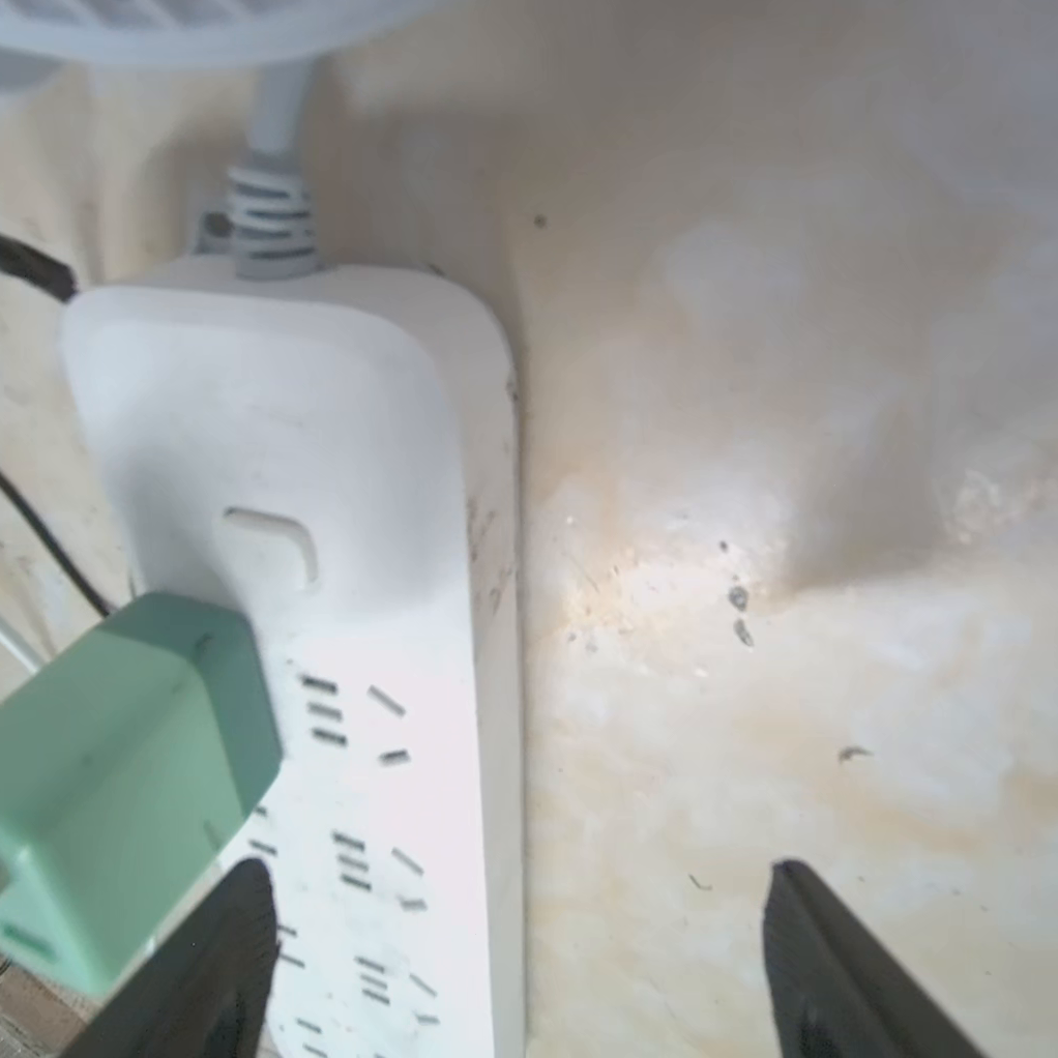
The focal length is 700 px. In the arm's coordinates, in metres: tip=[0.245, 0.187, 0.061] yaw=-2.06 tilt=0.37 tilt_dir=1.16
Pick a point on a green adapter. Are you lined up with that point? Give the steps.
Green adapter: pixel (110, 775)
Where the gripper would land: (616, 628)
Offset right in the image ≈ -0.058 m
Offset up in the image ≈ 0.005 m (measured in the arm's xy plane; from this camera angle, the point appears below the landing spot)
Image right, in the arm's axes = (cos(yaw), sin(yaw)) = (cos(-2.06), sin(-2.06)) = (-0.470, -0.883)
Image up, in the arm's axes = (-sin(yaw), cos(yaw)) = (0.883, -0.470)
Move = offset right * image right + offset up * image up = -0.058 * (-0.470, -0.883) + 0.005 * (0.883, -0.470) = (0.032, 0.049) m
New position = tip + move = (0.245, 0.187) + (0.032, 0.049) = (0.277, 0.236) m
Length of the move = sqrt(0.032^2 + 0.049^2) = 0.059 m
Lined up (within 0.02 m)? 0.059 >= 0.02, so no
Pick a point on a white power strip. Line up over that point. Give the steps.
White power strip: pixel (296, 417)
Where the gripper would land: (616, 628)
Offset right in the image ≈ -0.041 m
Offset up in the image ≈ 0.048 m
Image right, in the arm's axes = (cos(yaw), sin(yaw)) = (cos(-2.06), sin(-2.06)) = (-0.470, -0.883)
Image up, in the arm's axes = (-sin(yaw), cos(yaw)) = (0.883, -0.470)
Move = offset right * image right + offset up * image up = -0.041 * (-0.470, -0.883) + 0.048 * (0.883, -0.470) = (0.062, 0.014) m
New position = tip + move = (0.245, 0.187) + (0.062, 0.014) = (0.307, 0.201) m
Length of the move = sqrt(0.062^2 + 0.014^2) = 0.064 m
Lined up already (within 0.02 m)? 0.064 >= 0.02, so no
